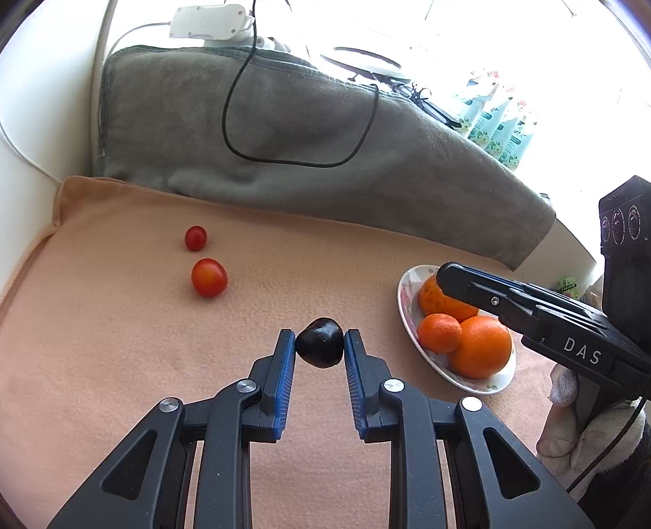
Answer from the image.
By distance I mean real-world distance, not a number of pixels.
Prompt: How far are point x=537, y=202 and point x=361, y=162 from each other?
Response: approximately 39.1 cm

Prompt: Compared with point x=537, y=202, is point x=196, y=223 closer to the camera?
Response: yes

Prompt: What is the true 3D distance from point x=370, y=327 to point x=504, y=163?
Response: approximately 59.3 cm

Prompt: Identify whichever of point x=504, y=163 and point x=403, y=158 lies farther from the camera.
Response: point x=504, y=163

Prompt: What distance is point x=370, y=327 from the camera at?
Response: approximately 24.8 cm

